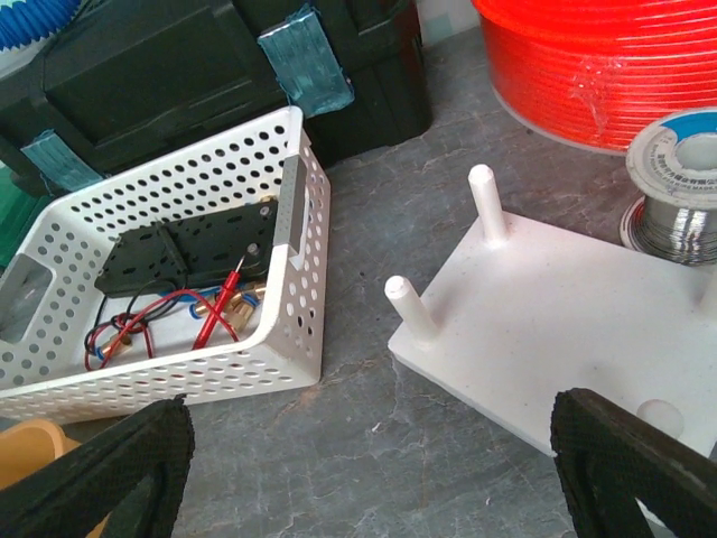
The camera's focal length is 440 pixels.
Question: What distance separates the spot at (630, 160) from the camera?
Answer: 0.219 metres

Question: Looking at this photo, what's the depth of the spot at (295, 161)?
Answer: 0.297 metres

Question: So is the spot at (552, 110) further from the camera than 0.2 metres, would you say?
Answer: yes

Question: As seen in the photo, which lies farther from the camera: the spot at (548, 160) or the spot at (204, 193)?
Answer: the spot at (204, 193)

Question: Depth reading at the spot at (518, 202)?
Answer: 0.307 metres

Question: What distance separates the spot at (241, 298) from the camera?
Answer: 0.347 metres

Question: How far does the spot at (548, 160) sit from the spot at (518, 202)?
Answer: 0.042 metres

